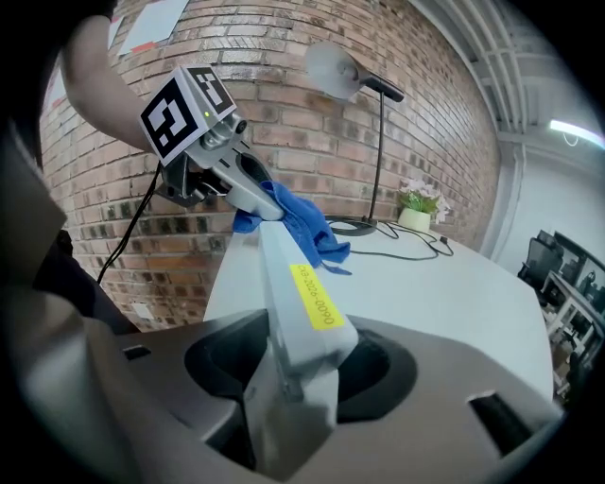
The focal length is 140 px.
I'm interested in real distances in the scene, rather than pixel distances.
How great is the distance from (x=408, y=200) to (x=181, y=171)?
64.5cm

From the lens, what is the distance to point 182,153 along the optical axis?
0.287 ft

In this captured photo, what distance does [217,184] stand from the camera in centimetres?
13.5

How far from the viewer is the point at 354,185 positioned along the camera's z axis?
0.44m

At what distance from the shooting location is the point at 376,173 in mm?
368

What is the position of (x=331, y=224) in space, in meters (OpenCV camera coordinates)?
(0.084, -0.043, 0.399)

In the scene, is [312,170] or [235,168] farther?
[312,170]

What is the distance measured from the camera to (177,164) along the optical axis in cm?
9.3

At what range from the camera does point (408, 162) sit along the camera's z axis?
463 millimetres

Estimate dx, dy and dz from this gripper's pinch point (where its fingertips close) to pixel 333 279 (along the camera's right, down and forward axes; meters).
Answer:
(0.046, -0.003, 0.064)

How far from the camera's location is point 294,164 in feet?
1.20

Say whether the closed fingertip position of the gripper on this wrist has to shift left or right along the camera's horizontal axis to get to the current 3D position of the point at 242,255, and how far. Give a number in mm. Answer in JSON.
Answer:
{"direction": "left", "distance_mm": 80}

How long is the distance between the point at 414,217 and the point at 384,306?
1.610 ft

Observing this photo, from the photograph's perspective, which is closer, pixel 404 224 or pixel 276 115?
pixel 276 115

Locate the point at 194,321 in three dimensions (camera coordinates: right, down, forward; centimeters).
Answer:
(-46.0, 35.3, 47.2)

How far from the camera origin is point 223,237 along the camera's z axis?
0.39 m

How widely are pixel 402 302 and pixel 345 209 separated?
1.241 feet

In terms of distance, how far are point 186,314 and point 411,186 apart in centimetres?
100.9

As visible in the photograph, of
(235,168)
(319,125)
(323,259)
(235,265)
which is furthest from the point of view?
(319,125)

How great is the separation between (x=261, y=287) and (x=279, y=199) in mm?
104

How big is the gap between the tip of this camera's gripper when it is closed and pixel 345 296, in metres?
0.07

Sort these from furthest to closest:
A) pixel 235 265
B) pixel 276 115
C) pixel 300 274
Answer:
1. pixel 276 115
2. pixel 235 265
3. pixel 300 274

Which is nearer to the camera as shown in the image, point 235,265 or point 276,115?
point 235,265

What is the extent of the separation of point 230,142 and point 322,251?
188 mm

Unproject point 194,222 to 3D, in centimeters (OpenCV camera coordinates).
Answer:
(-30.3, -4.8, 34.4)

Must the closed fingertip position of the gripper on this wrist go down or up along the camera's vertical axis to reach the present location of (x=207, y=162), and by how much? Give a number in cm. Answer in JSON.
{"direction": "up", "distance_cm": 12.3}

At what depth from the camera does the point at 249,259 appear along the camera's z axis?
191 millimetres
